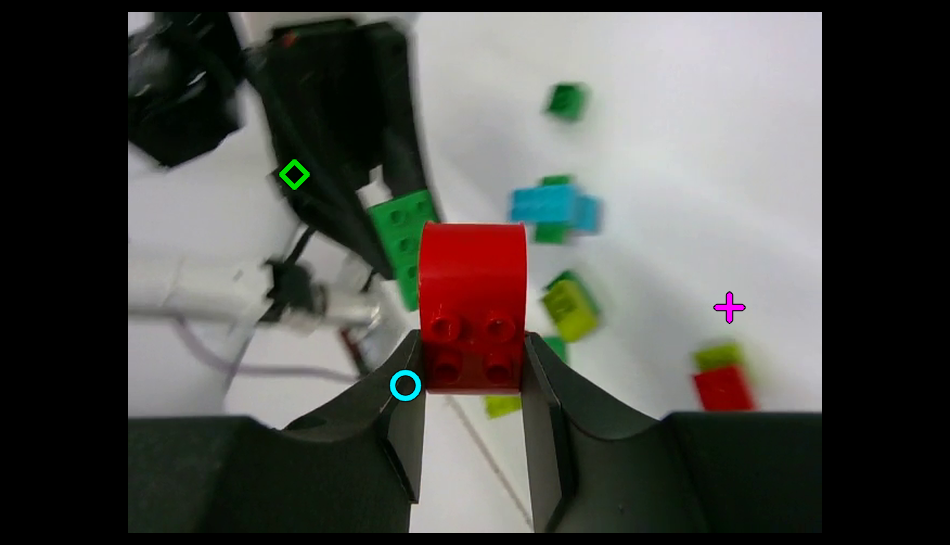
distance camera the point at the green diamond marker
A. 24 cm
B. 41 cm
A

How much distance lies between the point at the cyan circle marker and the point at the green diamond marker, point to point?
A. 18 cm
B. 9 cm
A

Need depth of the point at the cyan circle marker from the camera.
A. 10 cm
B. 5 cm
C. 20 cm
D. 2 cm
A

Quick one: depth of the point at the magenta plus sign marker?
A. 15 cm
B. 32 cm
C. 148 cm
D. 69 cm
B

